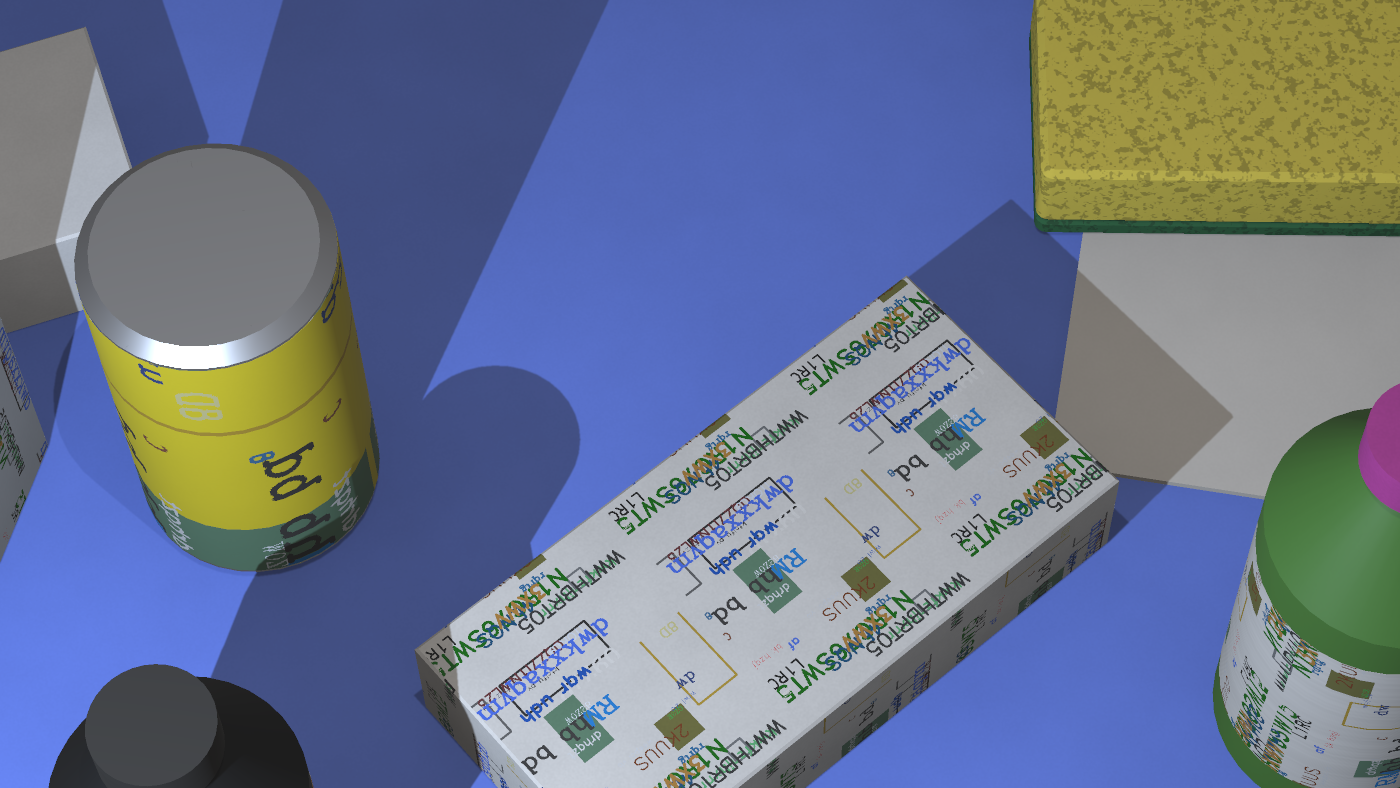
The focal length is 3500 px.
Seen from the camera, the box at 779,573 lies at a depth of 92.1 centimetres.
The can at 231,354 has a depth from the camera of 86.1 centimetres.
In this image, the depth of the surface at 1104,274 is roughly 100.6 centimetres.
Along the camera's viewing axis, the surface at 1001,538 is 92.5 centimetres out.
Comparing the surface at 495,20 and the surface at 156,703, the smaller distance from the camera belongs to the surface at 156,703.
